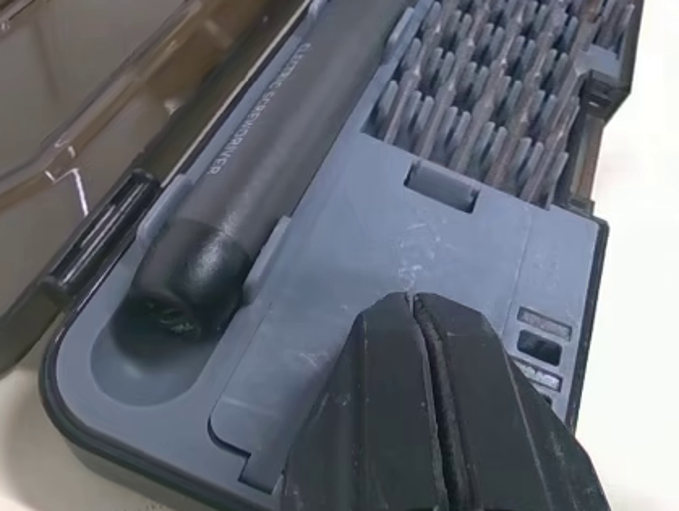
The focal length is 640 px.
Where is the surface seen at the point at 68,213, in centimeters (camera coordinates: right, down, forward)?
(-4.9, -0.8, 11.7)

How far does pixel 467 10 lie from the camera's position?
163 millimetres

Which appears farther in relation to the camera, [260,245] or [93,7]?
[93,7]

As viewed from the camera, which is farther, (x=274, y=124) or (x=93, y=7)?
(x=93, y=7)

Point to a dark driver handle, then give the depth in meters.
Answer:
(303,115), 0.121 meters

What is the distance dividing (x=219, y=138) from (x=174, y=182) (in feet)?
0.043

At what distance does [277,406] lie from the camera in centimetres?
9.5

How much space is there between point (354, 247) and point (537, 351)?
1.42 inches

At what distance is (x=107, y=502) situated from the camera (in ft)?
0.309

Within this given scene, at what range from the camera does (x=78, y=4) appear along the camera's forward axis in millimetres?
152

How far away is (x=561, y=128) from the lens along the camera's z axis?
14.3 centimetres

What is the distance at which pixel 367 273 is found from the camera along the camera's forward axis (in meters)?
0.111

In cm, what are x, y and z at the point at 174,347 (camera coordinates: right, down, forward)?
(-2.5, 1.4, 9.8)

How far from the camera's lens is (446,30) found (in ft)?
0.508

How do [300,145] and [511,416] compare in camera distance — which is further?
[300,145]

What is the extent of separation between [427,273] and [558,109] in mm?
60

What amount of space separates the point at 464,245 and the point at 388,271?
0.66 inches

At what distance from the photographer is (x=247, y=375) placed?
3.82 inches
